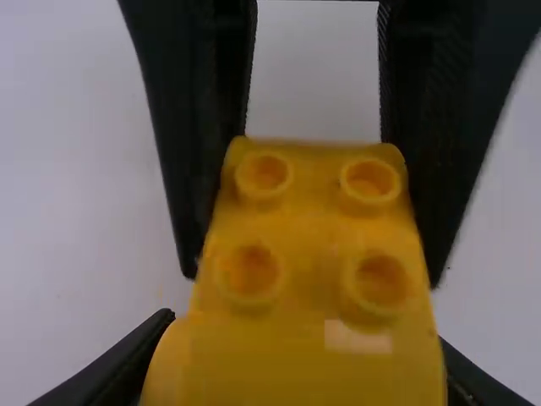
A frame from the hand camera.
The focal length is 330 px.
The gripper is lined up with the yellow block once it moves 0.4 centimetres right and 3.8 centimetres up.
